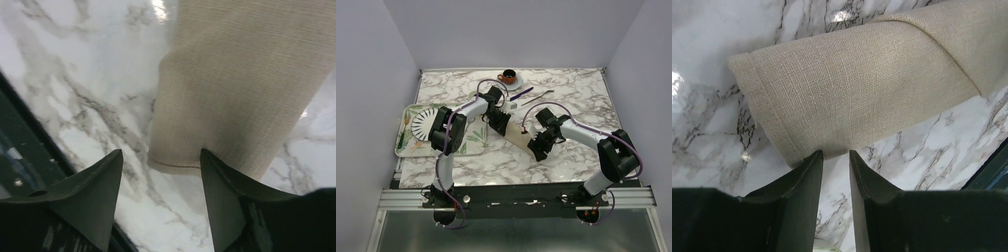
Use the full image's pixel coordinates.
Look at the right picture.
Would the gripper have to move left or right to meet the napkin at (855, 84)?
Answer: right
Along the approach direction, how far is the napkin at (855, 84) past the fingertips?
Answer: 1.2 centimetres forward.
